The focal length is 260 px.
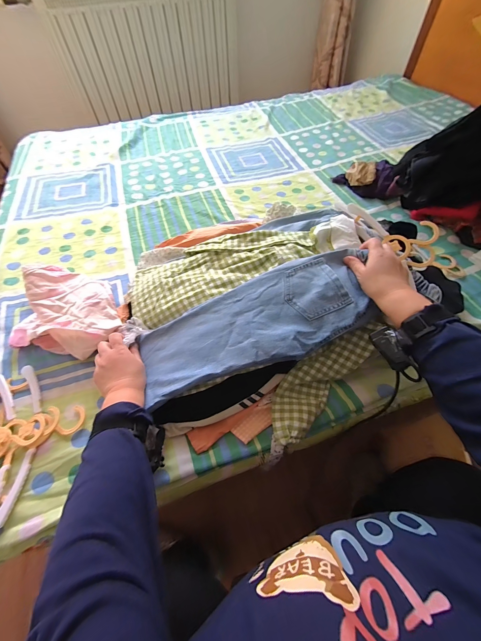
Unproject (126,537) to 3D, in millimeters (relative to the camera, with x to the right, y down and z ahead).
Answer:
(-113, 216, 257)

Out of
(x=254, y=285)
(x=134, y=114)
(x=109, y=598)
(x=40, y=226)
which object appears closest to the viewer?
(x=109, y=598)

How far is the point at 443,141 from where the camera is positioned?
657 mm

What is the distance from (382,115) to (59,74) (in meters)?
1.688

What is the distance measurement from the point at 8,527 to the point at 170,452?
0.811 feet

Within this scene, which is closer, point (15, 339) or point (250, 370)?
point (250, 370)

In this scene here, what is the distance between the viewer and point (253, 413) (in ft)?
1.563

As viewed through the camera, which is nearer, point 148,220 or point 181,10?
point 148,220

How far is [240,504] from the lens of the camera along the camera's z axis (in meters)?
0.751

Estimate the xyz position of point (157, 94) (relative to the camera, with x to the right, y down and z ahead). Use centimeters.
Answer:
(-51.1, -139.3, 159.3)

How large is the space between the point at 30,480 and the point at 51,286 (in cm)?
37.0

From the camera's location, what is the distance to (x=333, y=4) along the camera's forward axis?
4.938ft

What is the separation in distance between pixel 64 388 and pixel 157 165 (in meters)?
0.857

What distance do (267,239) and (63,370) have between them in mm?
520

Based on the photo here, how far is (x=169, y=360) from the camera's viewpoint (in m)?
0.484

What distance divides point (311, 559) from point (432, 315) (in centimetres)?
34.0

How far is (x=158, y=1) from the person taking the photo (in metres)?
1.319

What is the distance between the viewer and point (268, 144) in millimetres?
1070

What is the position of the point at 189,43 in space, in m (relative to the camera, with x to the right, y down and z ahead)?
(-0.289, -1.585, 1.476)

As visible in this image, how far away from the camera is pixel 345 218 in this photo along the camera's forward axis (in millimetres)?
560

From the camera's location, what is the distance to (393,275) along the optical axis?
0.446 m

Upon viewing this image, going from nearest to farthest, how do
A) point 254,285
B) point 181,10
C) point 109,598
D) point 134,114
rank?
point 109,598 → point 254,285 → point 181,10 → point 134,114

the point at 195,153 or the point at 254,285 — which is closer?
the point at 254,285
